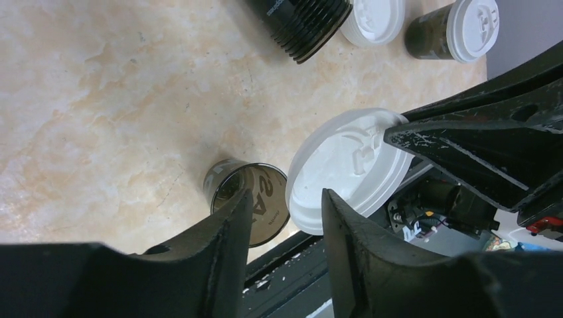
I need to know which of the point at <432, 198> and the point at <26, 211> is farther from the camera.
Answer:
point at <432, 198>
Depth comparison between the point at <13, 179> and the point at <445, 189>: which is farther?
Answer:
point at <445, 189>
Do you think the point at <208, 48> or the point at <451, 180> is closer to the camera?
Answer:
point at <208, 48>
